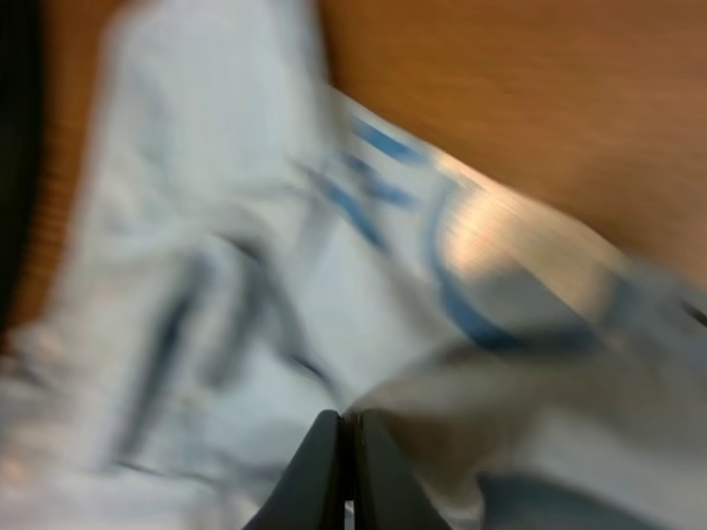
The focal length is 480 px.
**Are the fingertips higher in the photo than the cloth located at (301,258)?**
No.

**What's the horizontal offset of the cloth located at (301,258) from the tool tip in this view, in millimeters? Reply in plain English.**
The left-right offset of the cloth located at (301,258) with respect to the end effector is 17 millimeters left.

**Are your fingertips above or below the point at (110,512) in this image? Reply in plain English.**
In the image, the fingertips are above the point at (110,512).

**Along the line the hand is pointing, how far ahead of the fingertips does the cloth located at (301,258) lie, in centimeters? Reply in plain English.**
In the gripper's forward direction, the gap from the tips to the cloth located at (301,258) measures 7.9 centimeters.

